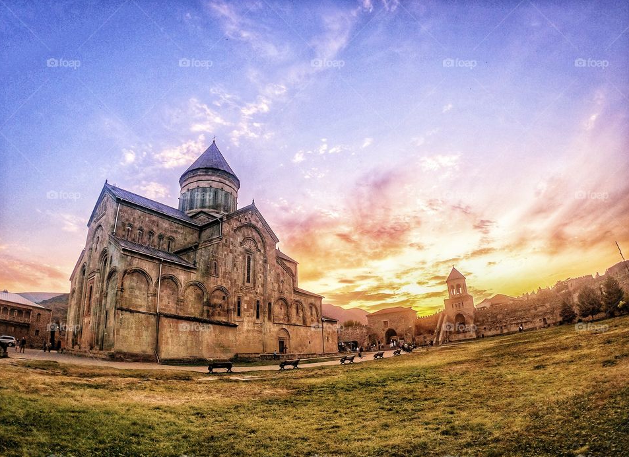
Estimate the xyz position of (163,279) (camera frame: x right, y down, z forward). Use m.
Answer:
(-10.38, 3.48, 25.08)

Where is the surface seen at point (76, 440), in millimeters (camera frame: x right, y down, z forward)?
(-4726, 4210, 7250)

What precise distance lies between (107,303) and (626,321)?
27.9m

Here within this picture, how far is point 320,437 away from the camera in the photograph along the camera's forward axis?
839cm

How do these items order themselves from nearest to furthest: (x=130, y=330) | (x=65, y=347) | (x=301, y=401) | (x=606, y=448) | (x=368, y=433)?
(x=606, y=448) < (x=368, y=433) < (x=301, y=401) < (x=130, y=330) < (x=65, y=347)

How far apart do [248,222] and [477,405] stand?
25772mm

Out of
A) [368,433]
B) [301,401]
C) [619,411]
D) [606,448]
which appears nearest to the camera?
[606,448]

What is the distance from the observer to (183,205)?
3747 centimetres

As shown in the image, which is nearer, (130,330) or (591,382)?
(591,382)

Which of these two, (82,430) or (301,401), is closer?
(82,430)

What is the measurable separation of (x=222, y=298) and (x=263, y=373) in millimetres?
10952

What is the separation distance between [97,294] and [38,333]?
93.0 ft

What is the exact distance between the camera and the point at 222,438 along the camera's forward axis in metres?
8.39

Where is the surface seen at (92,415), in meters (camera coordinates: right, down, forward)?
(-5.27, 4.42, 8.66)

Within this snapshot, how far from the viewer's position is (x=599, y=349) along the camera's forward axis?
12091 mm

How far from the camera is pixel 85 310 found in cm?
2546

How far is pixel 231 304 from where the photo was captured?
2891 centimetres

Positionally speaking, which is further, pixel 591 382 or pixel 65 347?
pixel 65 347

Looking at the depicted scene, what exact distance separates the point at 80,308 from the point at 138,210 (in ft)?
27.1

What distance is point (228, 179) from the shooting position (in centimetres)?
3894

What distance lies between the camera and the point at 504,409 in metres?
8.47

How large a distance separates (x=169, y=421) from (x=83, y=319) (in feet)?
67.7

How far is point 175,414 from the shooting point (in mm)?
9801
